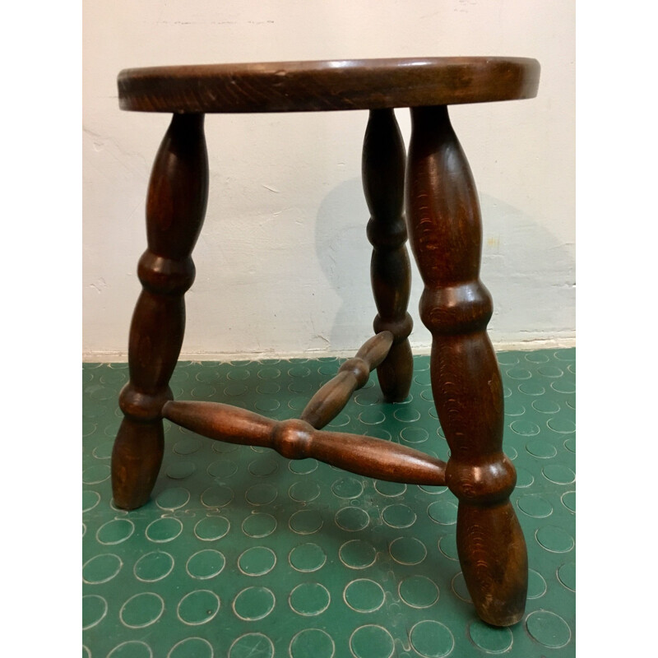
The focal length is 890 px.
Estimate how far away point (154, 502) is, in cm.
72.4
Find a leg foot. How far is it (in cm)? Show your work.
Position in the image: (464, 369)
Endpoints: (427, 110), (501, 624)
Size in the image = √((501 - 427)² + (624 - 110)²) = 519 px
Physical size ≈ 33.1 cm
Depth = focal length × physical size / size in the image = 890 × 33.1 / 519 = 56.8 cm
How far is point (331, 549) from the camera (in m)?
0.665
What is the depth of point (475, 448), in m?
0.575
